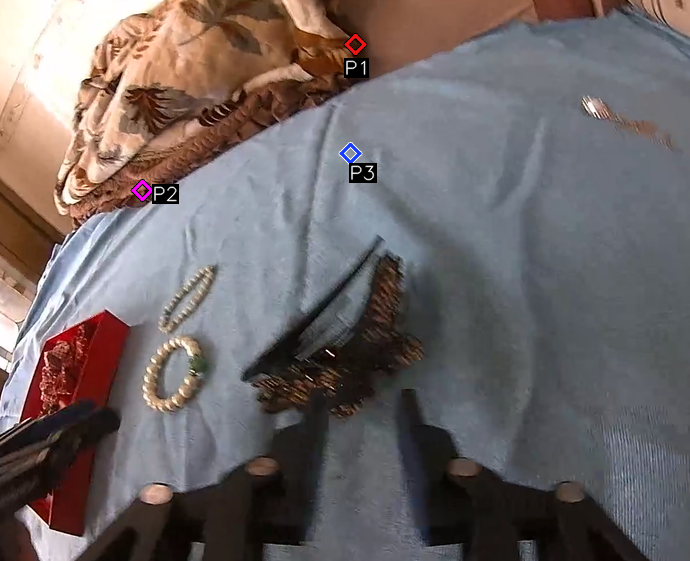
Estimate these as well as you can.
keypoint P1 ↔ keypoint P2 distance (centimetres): 44
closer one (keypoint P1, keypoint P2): keypoint P1
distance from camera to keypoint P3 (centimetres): 30
